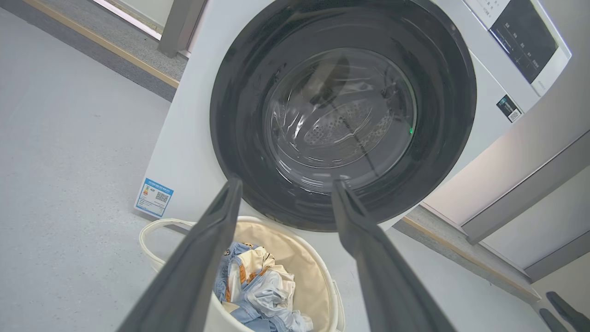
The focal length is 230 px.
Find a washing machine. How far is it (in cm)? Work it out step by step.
Position in the image: (359, 92)
Edge pixels: (192, 53), (477, 155)
Size in pixels = sqrt((477 - 192)^2 + (155 - 53)^2) = 303 px
Physical size: about 61.3 cm
Depth = focal length * physical size / size in pixels = 230 * 61.3 / 303 = 46.5 cm
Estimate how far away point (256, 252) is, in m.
0.521
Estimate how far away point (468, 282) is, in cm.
152.7
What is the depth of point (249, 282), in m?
0.499
